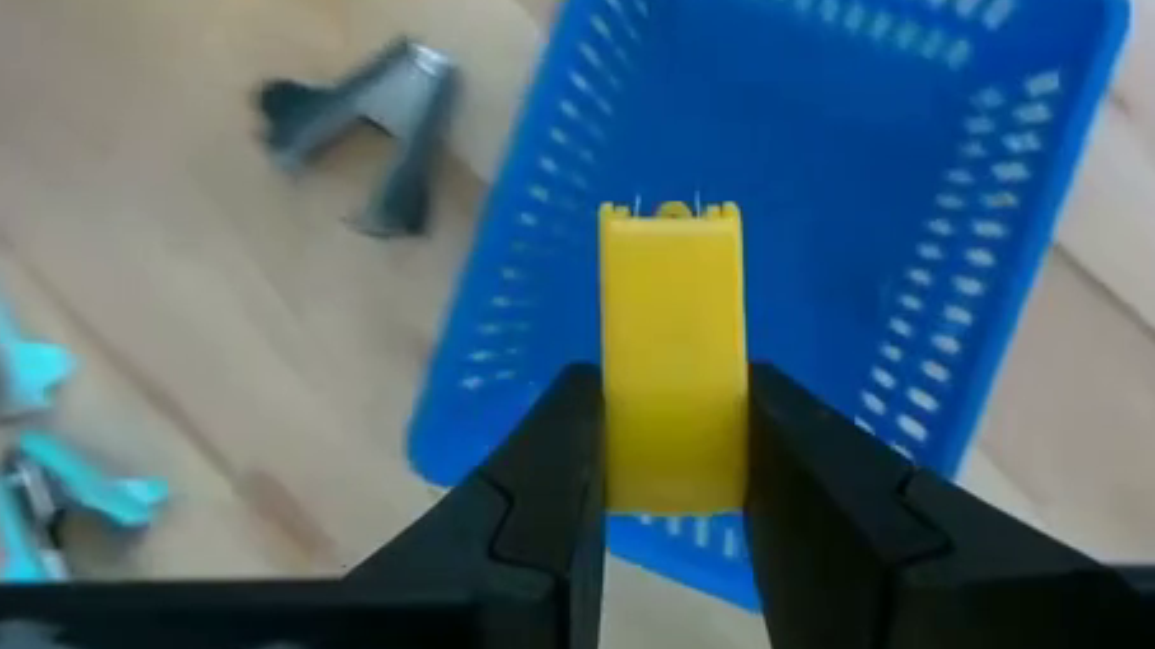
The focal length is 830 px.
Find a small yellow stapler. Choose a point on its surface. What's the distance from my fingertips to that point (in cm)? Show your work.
Where the fingertips would meet: at (687, 411), depth ≈ 10.9 cm
Small yellow stapler: at (672, 347), depth ≈ 9.5 cm
Forward = object depth − fingertip depth = 9.5 − 10.9 = -1.4 cm
Right of the fingertips ≈ -0.3 cm
Down from the fingertips ≈ -1.0 cm
Total distance = √(forward² + right² + down²) = √((-1.4)² + (-0.3)² + (-1.0)²) = 1.7 cm
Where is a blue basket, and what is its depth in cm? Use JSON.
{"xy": [800, 220], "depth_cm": 22.9}
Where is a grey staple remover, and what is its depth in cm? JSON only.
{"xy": [359, 110], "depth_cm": 22.5}
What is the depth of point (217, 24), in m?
0.249
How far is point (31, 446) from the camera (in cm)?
24.6
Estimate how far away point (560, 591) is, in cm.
6.1
